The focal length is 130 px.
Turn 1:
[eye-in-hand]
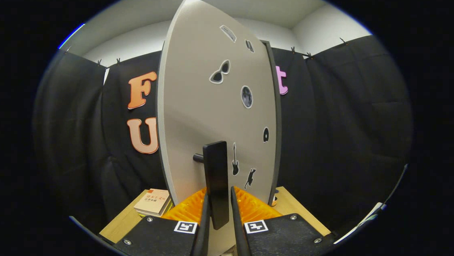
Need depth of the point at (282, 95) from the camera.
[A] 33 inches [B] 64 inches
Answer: [A] 33 inches
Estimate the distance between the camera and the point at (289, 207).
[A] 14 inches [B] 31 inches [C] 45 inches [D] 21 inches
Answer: [D] 21 inches
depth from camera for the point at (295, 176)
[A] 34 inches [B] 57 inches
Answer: [A] 34 inches
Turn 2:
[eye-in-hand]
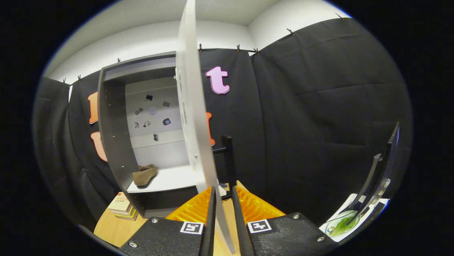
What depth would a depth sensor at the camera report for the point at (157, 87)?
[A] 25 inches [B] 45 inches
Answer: [A] 25 inches
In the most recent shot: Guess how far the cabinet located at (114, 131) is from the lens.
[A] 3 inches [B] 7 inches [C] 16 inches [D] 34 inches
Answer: [C] 16 inches
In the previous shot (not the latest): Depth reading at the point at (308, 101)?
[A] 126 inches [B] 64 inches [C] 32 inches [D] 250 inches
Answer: [C] 32 inches
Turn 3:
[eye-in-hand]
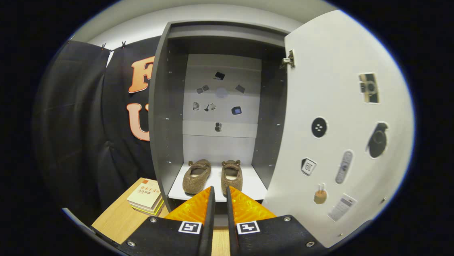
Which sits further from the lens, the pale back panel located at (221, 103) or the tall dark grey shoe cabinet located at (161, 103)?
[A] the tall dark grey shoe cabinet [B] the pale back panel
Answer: [B] the pale back panel
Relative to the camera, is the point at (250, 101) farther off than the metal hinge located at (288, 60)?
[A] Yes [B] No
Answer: [A] Yes
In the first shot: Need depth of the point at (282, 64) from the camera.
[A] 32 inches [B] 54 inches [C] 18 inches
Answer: [A] 32 inches
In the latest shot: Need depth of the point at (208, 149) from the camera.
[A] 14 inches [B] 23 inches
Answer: [B] 23 inches
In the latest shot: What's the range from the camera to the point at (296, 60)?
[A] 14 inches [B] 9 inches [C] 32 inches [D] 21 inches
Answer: [B] 9 inches
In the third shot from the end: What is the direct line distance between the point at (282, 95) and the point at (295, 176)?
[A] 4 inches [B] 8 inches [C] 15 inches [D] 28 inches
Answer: [D] 28 inches
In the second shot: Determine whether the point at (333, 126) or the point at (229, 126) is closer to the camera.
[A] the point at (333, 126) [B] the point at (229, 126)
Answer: [A] the point at (333, 126)
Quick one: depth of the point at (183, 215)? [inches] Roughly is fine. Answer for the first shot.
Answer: 3 inches.
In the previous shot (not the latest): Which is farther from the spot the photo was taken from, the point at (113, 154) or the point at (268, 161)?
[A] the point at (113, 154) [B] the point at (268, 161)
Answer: [B] the point at (268, 161)
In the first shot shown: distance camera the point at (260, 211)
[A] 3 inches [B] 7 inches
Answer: [A] 3 inches
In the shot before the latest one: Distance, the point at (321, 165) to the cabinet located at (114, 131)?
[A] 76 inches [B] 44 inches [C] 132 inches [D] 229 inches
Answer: [B] 44 inches
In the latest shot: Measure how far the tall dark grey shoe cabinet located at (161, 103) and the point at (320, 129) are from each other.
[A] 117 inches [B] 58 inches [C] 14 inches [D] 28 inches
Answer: [C] 14 inches
